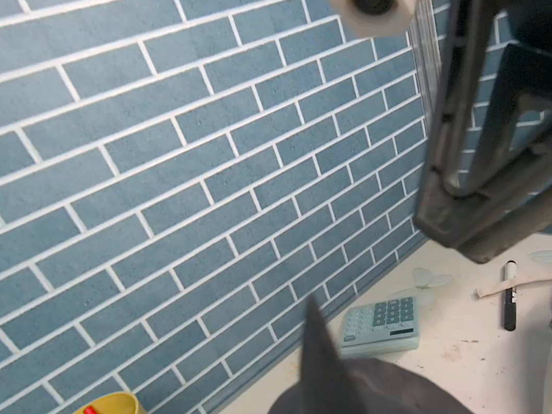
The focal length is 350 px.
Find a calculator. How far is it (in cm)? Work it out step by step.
Position in the image: (381, 325)
Opposite edges: (343, 332), (418, 321)
Apparent span = √((418 - 343)² + (332 - 321)²) = 76 px
Physical span ≈ 11.6 cm
Depth = focal length · physical span / apparent span = 350 · 11.6 / 76 = 53.4 cm
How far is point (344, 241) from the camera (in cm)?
68.0
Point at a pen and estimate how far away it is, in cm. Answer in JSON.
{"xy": [507, 312], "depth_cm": 49.1}
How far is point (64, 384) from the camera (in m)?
0.448
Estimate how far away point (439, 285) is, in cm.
60.0
